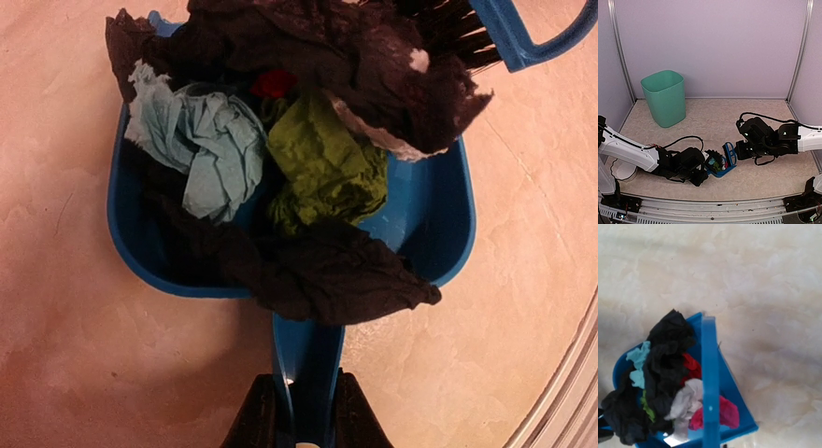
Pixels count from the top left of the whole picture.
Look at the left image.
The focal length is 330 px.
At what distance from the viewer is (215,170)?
0.266 ft

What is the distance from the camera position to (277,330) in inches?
3.26

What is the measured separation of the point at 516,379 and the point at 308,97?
0.495ft

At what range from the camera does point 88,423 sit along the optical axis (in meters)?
0.090

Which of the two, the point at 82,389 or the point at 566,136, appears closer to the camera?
the point at 82,389

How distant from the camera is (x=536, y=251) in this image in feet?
0.431

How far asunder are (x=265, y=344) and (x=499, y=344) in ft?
0.334

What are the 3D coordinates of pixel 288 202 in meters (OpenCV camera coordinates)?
(-0.003, -0.006, 0.089)

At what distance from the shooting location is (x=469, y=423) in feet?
0.373

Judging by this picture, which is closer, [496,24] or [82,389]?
[496,24]

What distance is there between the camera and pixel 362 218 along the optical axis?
0.306 feet

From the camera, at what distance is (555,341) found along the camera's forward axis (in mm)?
128

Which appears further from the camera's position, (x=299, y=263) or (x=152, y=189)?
(x=152, y=189)

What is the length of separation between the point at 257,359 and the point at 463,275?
86 millimetres

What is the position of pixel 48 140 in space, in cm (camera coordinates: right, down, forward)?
(-9.9, -3.3, 10.2)

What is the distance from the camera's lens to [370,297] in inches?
2.53

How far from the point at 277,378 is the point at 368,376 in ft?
0.146

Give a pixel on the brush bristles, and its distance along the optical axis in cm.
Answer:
(449, 28), 8.3 cm

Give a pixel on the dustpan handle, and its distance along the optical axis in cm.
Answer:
(305, 373), 8.1 cm
